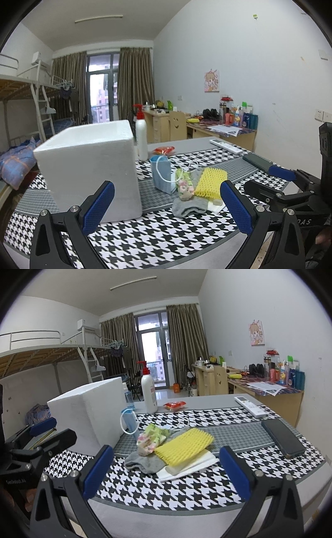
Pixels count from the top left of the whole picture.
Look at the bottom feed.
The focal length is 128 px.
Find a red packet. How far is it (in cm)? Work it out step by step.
Position in the image: (174, 405)
Edges: (164, 407), (185, 405)
Size in pixels = sqrt((185 - 164)**2 + (407 - 405)**2) = 21 px
Physical size ~ 8.3 cm
Depth = focal length * physical size / size in pixels = 128 * 8.3 / 21 = 50.6 cm
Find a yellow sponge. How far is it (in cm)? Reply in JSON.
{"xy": [184, 446], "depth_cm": 24.1}
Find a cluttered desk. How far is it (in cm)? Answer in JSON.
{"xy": [270, 391], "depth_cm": 57.1}
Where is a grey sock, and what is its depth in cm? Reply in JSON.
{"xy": [143, 460], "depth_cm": 23.3}
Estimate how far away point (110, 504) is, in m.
0.153
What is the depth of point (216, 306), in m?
1.865
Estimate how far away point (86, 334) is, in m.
2.703
